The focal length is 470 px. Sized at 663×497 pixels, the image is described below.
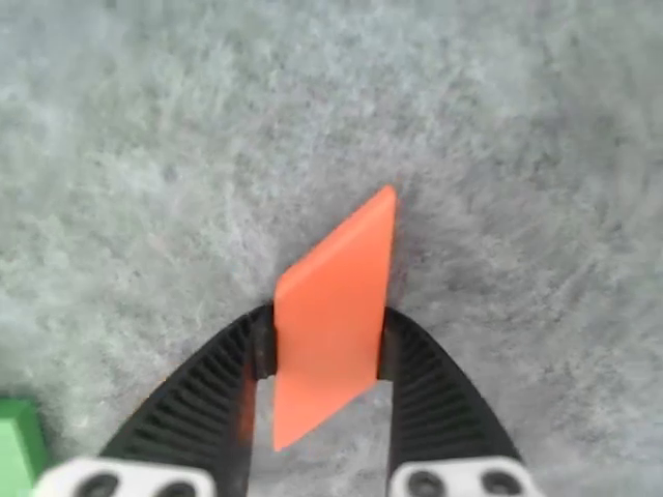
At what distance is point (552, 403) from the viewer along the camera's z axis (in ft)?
0.407

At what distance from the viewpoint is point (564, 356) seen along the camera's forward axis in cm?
11.9

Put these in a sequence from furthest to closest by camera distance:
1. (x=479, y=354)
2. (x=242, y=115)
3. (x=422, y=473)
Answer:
(x=479, y=354) → (x=242, y=115) → (x=422, y=473)

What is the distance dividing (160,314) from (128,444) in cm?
3.9

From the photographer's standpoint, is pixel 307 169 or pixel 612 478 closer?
pixel 307 169

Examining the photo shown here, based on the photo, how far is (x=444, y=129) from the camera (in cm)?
9.7

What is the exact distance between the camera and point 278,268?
0.109 metres

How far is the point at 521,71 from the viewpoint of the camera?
93 millimetres

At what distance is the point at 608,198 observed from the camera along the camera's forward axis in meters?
0.103

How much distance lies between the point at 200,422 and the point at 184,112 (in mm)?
61

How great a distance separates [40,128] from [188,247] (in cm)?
3.8

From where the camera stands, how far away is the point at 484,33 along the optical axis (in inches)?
3.57

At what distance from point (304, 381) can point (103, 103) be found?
77 millimetres

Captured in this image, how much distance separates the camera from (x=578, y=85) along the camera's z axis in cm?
9.5

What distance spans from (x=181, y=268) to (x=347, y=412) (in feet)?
0.188

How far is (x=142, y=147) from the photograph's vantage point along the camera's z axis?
9.8 centimetres

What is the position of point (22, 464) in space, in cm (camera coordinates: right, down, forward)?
(-8.2, 5.5, 11.9)

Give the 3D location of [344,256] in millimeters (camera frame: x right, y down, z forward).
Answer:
(1, 2, 103)

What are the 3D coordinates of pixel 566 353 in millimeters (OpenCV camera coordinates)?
(57, 26, 118)

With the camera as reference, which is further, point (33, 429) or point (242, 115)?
point (33, 429)

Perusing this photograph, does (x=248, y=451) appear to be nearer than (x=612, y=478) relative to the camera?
Yes

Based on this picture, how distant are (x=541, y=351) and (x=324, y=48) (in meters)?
0.088

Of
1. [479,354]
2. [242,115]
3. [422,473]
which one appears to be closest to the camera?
[422,473]
